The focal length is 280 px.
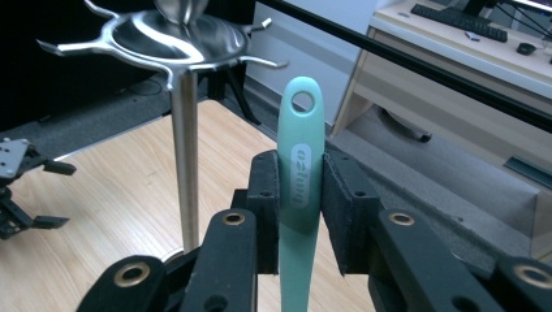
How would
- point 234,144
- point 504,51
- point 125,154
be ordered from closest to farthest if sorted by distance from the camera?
1. point 125,154
2. point 234,144
3. point 504,51

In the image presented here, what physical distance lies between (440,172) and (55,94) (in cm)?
216.6

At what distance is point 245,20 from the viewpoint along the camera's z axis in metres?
1.645

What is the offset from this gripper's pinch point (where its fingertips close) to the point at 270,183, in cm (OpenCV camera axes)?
(-1.0, 0.2, -3.1)

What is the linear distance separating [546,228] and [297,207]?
192.3 centimetres

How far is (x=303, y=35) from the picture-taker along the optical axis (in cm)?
156.6

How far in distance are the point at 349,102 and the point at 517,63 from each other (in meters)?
0.746

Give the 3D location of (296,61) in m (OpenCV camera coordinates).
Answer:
(0.123, -0.557, 1.677)

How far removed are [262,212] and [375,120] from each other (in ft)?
6.732

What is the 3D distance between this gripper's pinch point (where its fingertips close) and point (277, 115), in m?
1.781

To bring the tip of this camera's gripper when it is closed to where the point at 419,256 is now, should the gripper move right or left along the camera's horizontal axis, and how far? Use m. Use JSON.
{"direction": "right", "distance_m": 0.020}

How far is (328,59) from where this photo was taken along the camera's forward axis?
1.538 m

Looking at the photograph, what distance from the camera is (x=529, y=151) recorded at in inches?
45.52

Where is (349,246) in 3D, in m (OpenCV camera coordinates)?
(0.020, 0.025, 0.078)

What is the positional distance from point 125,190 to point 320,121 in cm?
54.3

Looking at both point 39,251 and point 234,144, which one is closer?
point 39,251

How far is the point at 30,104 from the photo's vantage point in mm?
1361

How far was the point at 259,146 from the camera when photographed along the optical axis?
0.698 m

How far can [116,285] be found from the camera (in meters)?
0.052

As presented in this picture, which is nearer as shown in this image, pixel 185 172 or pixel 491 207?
pixel 185 172

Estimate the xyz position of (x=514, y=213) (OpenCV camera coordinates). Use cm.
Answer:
(131.3, 32.0, 153.9)

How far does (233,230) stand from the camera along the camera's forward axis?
6.5 cm

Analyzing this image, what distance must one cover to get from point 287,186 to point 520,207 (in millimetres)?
2040

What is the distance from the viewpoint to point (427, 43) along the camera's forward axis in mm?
1181

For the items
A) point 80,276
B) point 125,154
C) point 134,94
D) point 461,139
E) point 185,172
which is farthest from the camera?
point 134,94

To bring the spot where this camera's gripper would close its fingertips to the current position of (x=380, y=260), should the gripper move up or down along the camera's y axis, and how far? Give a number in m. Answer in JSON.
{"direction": "down", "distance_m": 0.019}

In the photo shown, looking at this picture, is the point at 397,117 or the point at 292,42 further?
the point at 397,117
